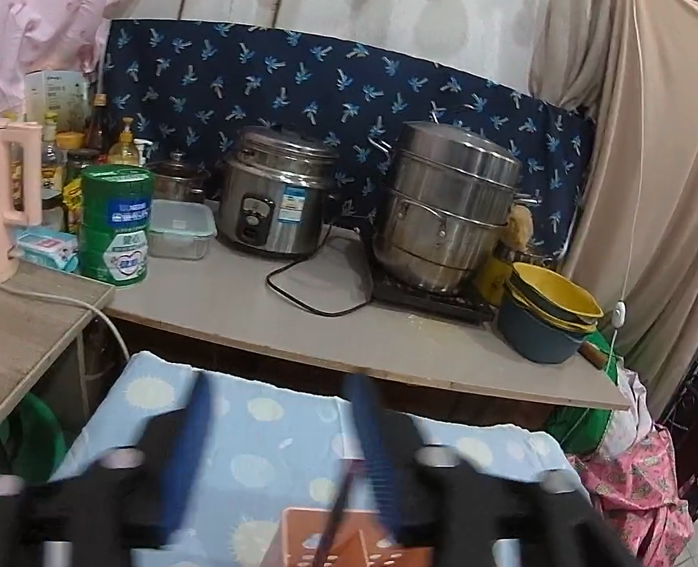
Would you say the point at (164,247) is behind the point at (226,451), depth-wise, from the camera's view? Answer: Yes.
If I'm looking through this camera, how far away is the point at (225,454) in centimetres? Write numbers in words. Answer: Forty-one centimetres.
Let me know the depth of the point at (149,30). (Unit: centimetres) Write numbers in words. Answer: Eighty-seven centimetres.
